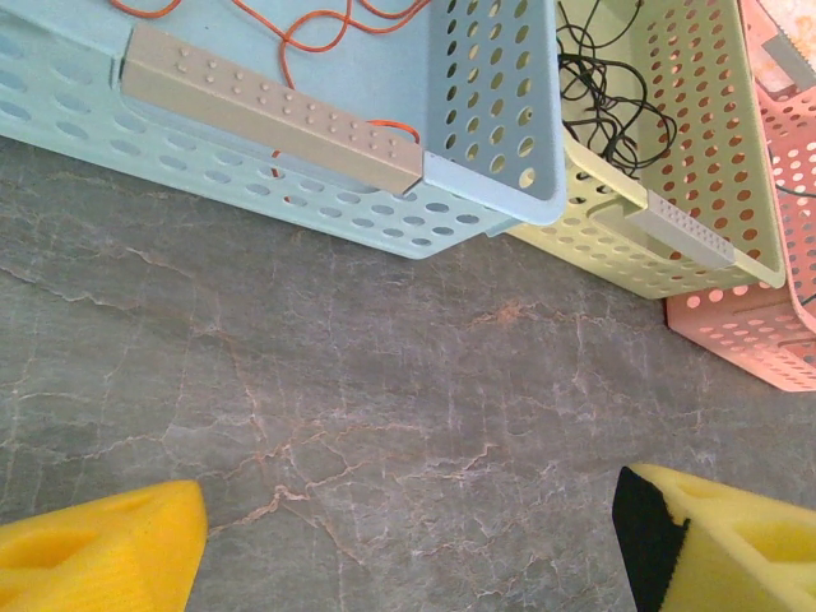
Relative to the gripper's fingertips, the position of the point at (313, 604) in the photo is lower.
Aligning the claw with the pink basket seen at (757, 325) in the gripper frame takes 230 millimetres to the right and 82 millimetres down.
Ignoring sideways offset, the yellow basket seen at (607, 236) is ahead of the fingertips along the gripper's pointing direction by 195 millimetres.
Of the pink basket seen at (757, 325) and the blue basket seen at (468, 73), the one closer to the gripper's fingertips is the blue basket.
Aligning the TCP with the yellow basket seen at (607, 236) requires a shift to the right.
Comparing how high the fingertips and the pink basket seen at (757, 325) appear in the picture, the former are lower.
